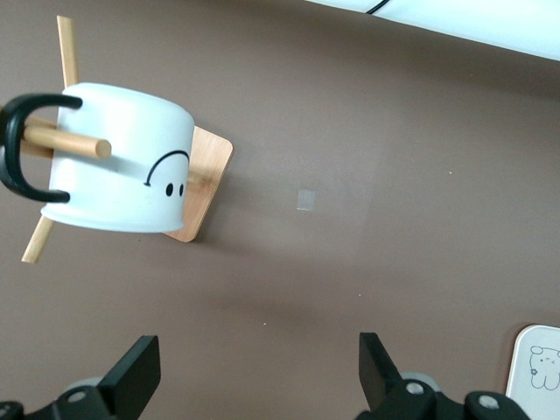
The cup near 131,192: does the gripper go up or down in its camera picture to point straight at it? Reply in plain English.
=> In the camera picture, the vertical way to aim at the cup near 131,192 is up.
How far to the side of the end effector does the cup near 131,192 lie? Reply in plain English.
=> Measured sideways from the fingers, the position of the cup near 131,192 is 8.6 cm left.
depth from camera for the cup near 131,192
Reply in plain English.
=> The camera sees the cup near 131,192 at a depth of 21.5 cm.
